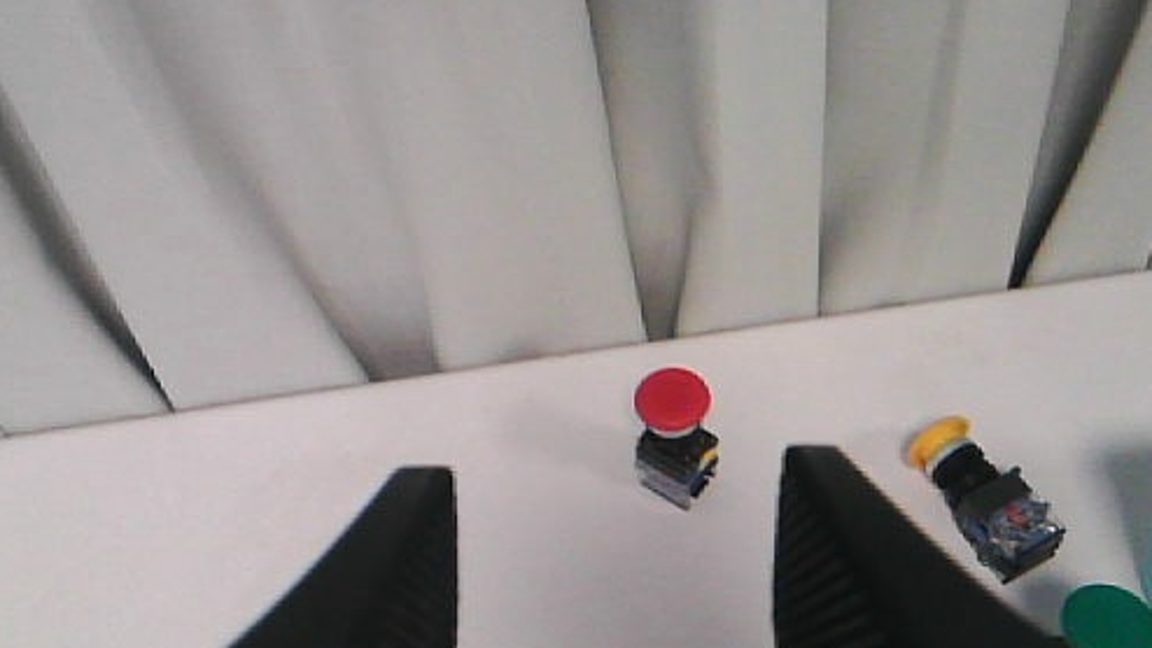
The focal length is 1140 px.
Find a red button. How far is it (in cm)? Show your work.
Position in the image: (672, 402)
Endpoints: (635, 399), (710, 399)
Apparent span = 710 - 635 = 75 px
Real span ≈ 3.7 cm
Distance = focal length · real span / apparent span = 1140 · 3.7 / 75 = 56.2 cm
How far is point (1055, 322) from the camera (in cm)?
67.9
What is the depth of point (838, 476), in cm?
11.0
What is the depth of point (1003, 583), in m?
0.56
